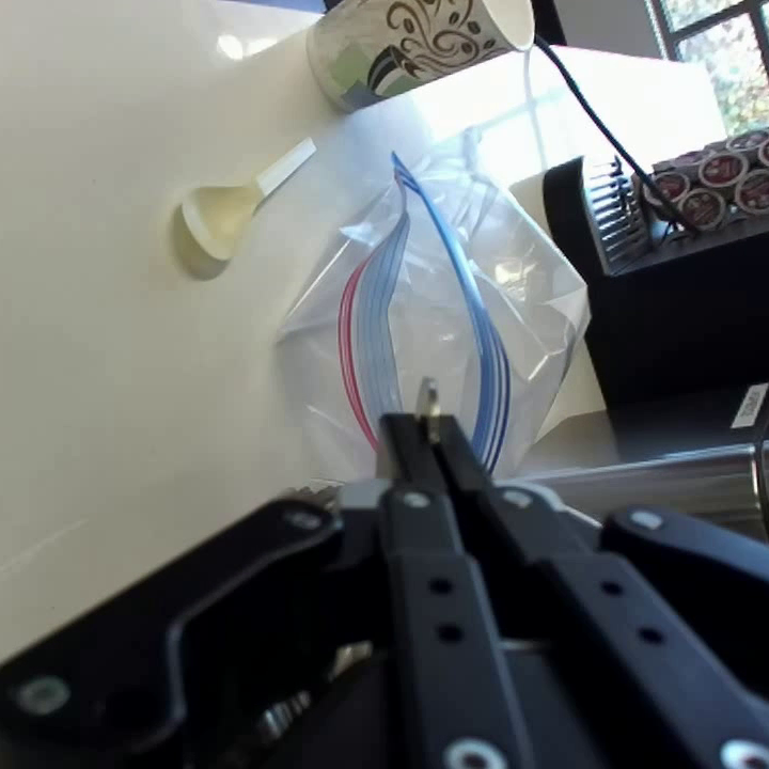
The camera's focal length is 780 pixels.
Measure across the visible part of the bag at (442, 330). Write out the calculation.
True size ≈ 14.3 cm
Edges: (324, 257), (553, 399)
Size in the image = √((553 - 324)² + (399 - 257)²) = 269 px
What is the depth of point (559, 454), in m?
0.566
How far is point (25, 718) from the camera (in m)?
0.082
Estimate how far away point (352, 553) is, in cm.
12.3
